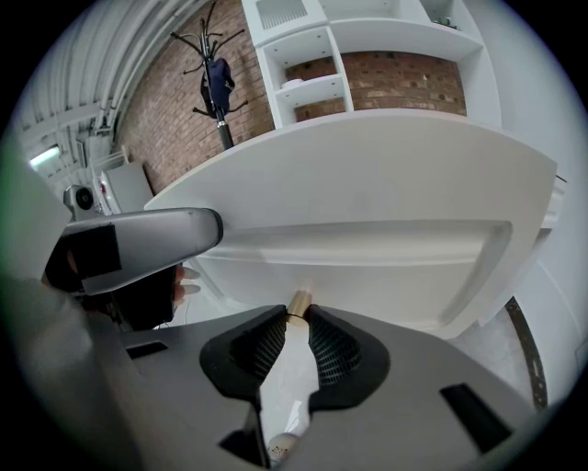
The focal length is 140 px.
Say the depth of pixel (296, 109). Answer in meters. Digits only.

0.630

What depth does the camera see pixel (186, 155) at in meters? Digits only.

1.004

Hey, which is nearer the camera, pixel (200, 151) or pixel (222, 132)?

pixel (222, 132)

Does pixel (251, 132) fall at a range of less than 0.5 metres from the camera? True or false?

False.

